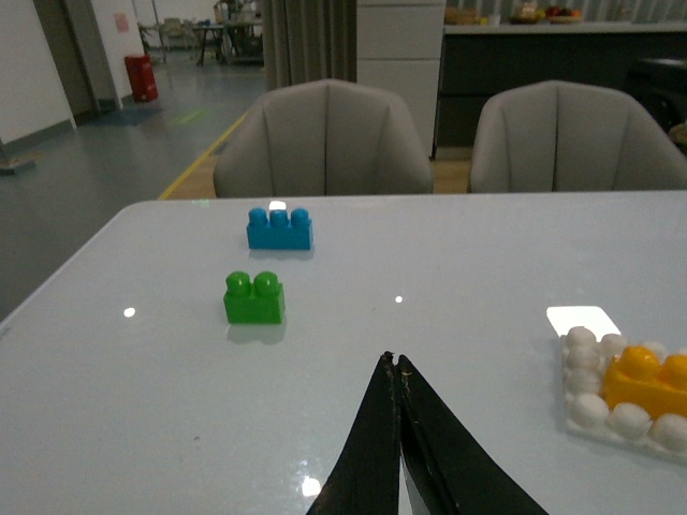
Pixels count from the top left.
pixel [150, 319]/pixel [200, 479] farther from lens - pixel [150, 319]
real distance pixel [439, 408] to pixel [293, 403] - 349 mm
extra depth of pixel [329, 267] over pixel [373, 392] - 531 mm
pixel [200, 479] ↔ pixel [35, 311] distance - 363 mm
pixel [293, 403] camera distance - 406 mm
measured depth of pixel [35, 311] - 547 mm
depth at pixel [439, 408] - 80 mm
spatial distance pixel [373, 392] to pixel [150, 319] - 505 mm
